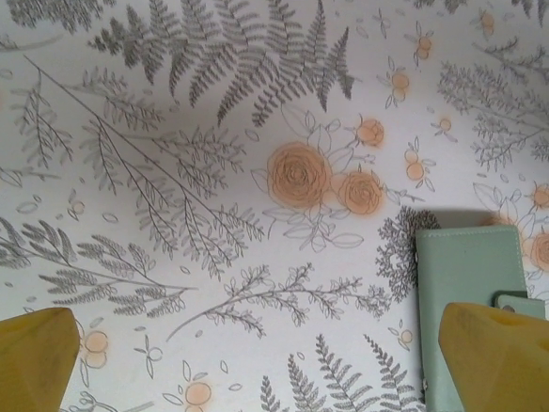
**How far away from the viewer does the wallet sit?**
around 21.4 cm

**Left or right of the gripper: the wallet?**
right

